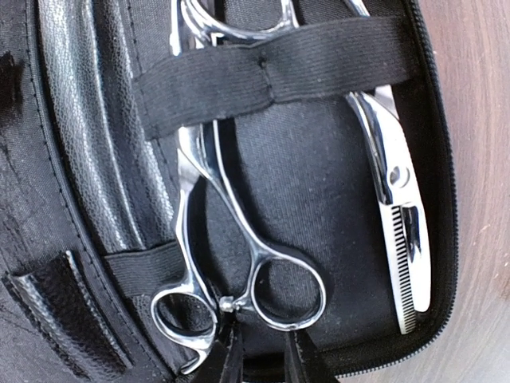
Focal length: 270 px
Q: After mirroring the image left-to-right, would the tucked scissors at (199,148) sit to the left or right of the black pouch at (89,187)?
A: Left.
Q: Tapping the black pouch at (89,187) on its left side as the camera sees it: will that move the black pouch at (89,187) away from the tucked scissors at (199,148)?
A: No.
